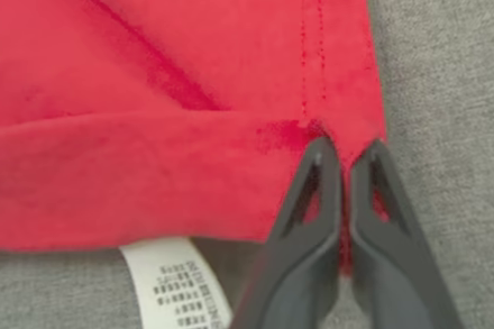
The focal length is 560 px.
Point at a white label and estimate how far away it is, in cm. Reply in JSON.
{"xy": [183, 304], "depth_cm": 13.5}
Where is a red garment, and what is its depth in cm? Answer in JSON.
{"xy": [18, 52], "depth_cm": 18.4}
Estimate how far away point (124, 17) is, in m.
0.177
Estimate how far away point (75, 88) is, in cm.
16.8
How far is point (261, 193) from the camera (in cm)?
13.1
